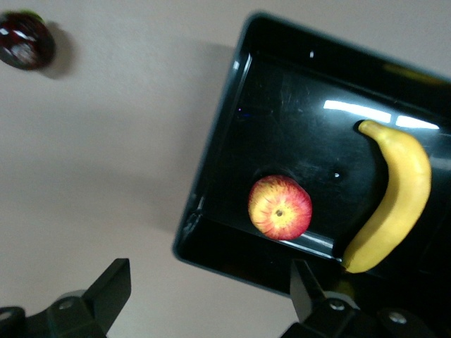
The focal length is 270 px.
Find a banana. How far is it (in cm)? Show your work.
Position in the image: (398, 211)
Opposite edges: (382, 259), (397, 130)
Size in the image = sqrt((397 - 382)**2 + (259 - 130)**2) = 130 px
Real size ~ 15.3 cm
Depth = focal length * real size / size in the image = 270 * 15.3 / 130 = 31.8 cm
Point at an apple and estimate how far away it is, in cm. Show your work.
Position in the image: (279, 205)
Opposite edges: (280, 174), (280, 239)
Size in the image = 239 - 174 = 65 px
Real size ~ 7.2 cm
Depth = focal length * real size / size in the image = 270 * 7.2 / 65 = 29.9 cm
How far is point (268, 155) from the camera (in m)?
0.346
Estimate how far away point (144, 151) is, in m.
0.358
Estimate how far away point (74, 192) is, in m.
0.378
